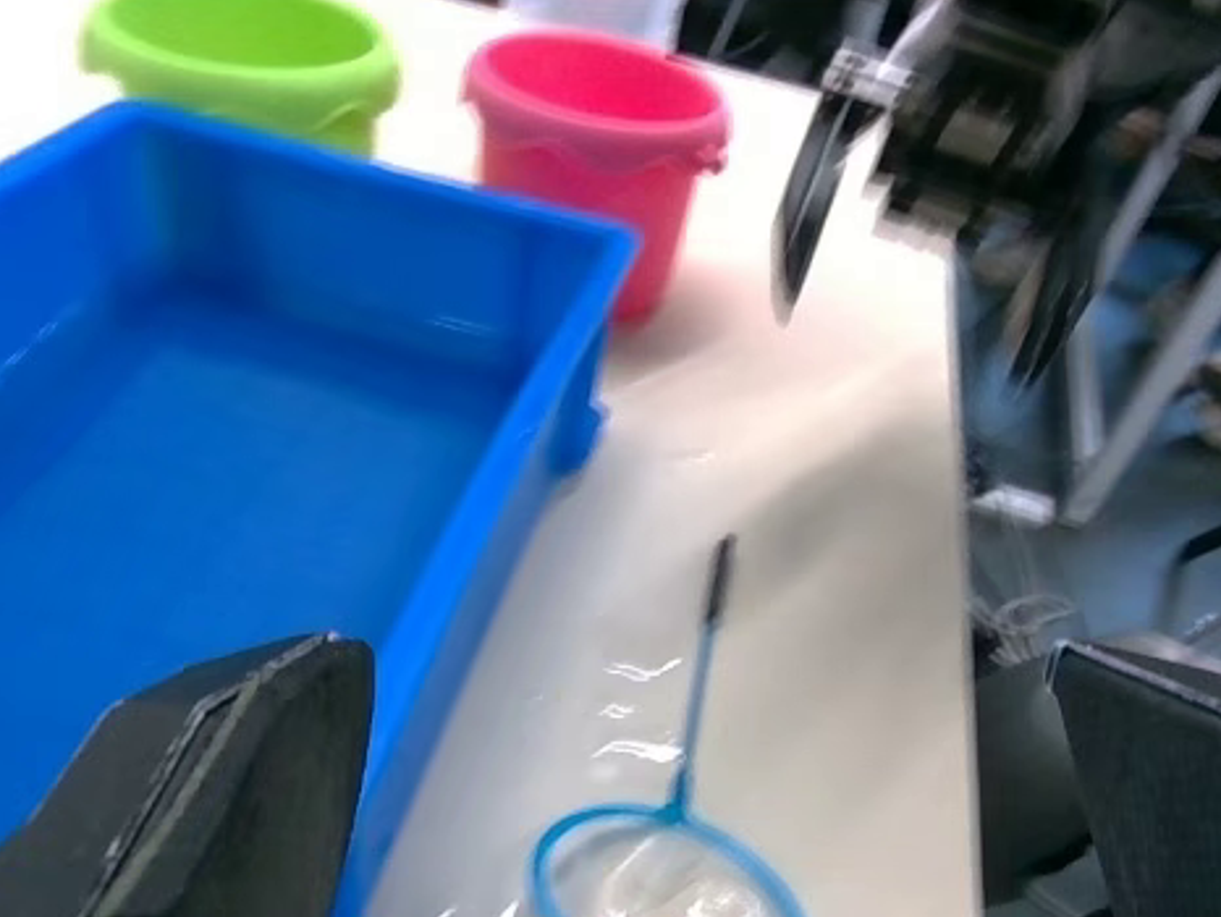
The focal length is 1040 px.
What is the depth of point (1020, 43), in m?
0.28
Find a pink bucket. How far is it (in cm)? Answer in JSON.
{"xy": [601, 124], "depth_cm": 40.2}
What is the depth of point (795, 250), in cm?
36.2
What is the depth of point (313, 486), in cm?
34.1
